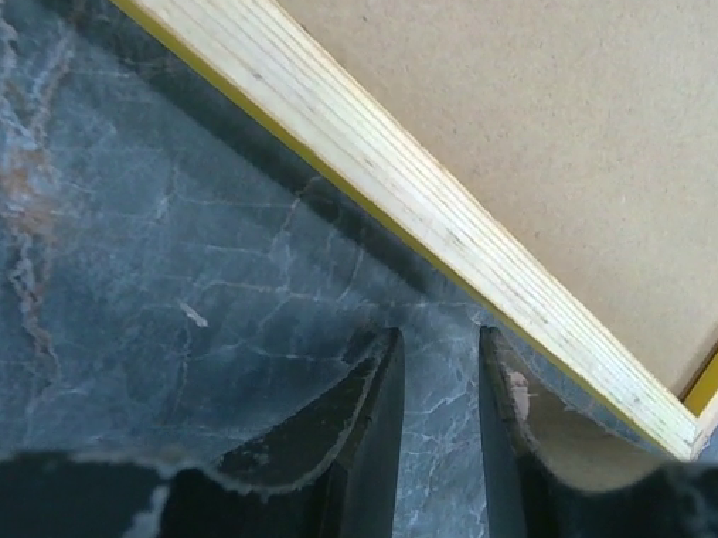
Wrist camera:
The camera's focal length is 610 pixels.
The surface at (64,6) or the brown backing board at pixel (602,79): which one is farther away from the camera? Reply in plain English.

The brown backing board at pixel (602,79), by depth.

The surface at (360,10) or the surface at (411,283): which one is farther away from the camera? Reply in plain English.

The surface at (411,283), by depth.

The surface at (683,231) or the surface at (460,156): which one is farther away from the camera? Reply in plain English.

The surface at (683,231), by depth.

